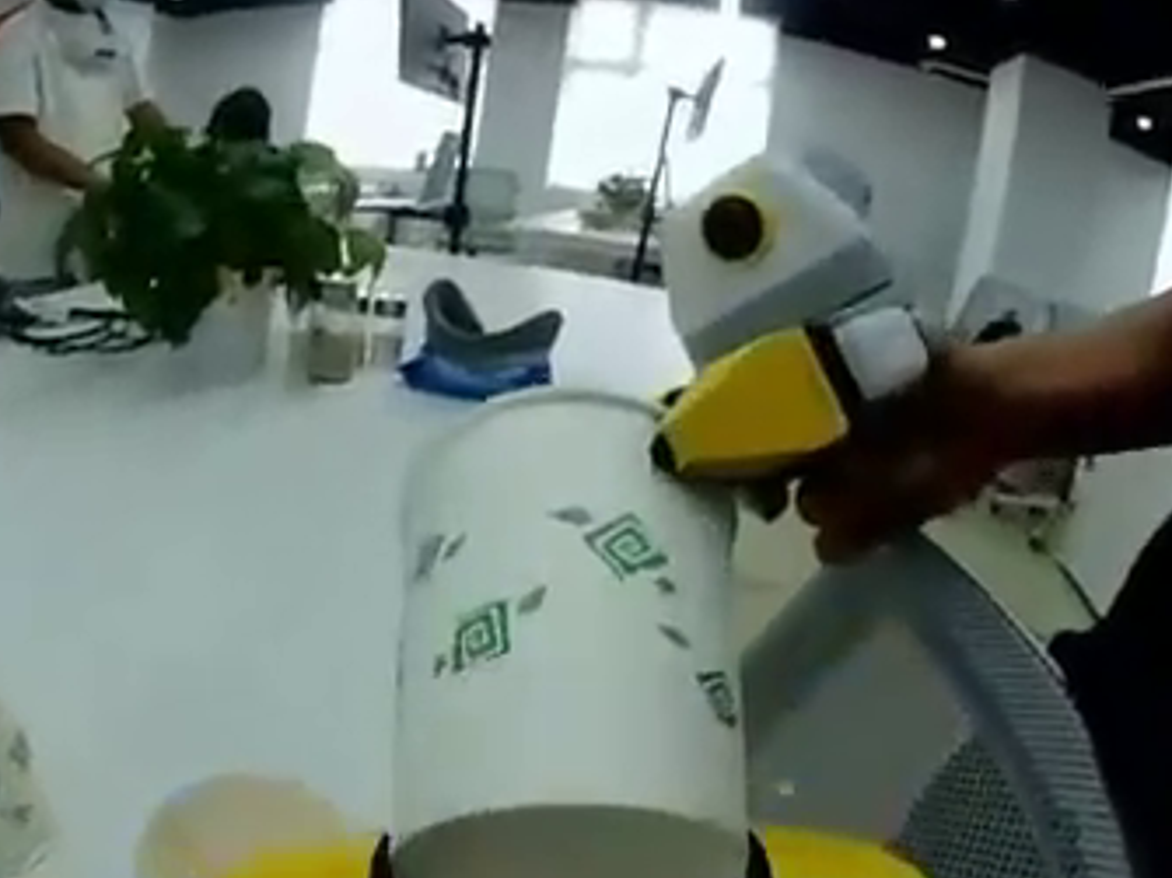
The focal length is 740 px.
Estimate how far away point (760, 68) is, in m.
4.77
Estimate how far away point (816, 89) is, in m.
4.74
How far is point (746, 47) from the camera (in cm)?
473.3
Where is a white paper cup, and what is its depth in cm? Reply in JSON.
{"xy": [568, 718], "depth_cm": 9.5}
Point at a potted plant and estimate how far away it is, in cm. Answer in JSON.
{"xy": [197, 225], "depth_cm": 67.9}
